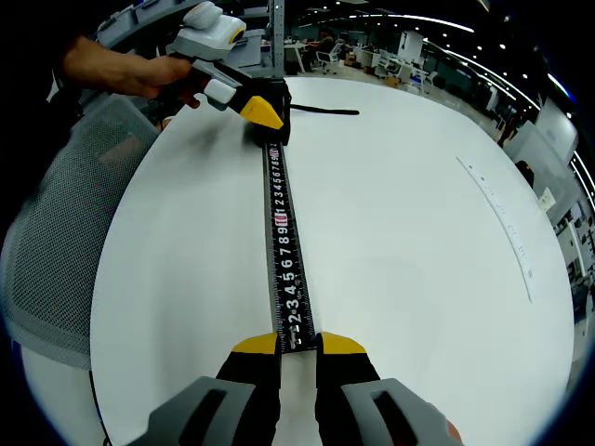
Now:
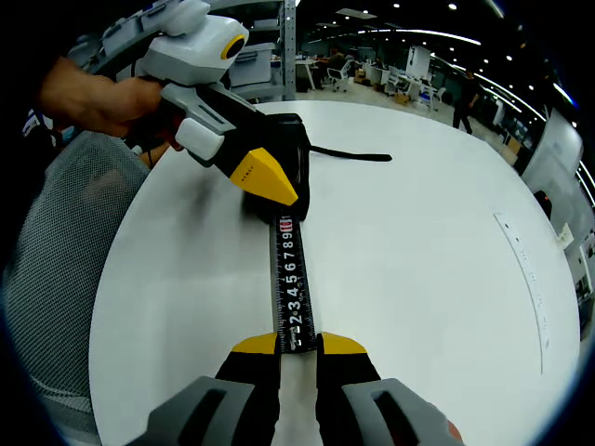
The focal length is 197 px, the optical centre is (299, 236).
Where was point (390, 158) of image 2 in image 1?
[359, 113]
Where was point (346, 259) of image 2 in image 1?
[318, 165]
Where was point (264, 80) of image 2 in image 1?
[254, 63]
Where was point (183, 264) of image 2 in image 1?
[197, 176]
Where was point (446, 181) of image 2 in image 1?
[410, 131]
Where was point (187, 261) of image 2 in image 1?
[200, 174]
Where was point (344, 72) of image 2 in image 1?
[333, 55]
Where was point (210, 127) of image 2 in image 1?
[228, 84]
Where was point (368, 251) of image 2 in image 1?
[335, 161]
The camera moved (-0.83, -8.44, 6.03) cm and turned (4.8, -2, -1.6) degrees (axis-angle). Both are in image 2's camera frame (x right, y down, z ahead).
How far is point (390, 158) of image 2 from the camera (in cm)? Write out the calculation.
Match in image 1: (359, 113)
Lens distortion: too large to triangulate
Depth by eye ~ 26.3 cm
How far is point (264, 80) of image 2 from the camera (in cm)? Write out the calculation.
Match in image 1: (254, 63)
Lens distortion: too large to triangulate
Depth by eye ~ 84.2 cm
